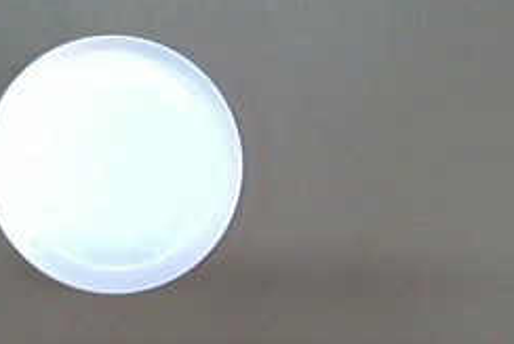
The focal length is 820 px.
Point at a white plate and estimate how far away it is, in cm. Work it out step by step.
Pixel: (116, 163)
Endpoints: (113, 36), (113, 294)
Size in pixels = 294 − 36 = 258 px
True size ≈ 18.5 cm
Depth = focal length × true size / size in pixels = 820 × 18.5 / 258 = 58.8 cm
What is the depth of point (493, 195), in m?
0.601
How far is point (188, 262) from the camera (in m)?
0.595
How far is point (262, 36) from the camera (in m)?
0.585
